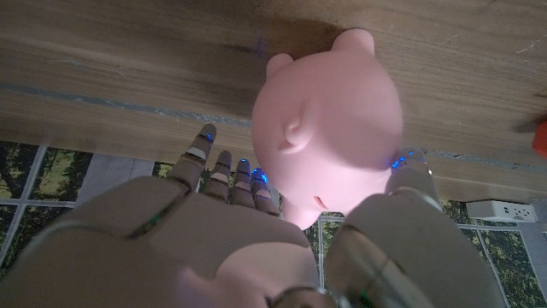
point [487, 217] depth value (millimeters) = 549
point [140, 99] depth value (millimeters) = 242
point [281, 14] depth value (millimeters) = 135
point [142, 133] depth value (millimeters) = 337
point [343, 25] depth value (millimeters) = 139
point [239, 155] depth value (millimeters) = 389
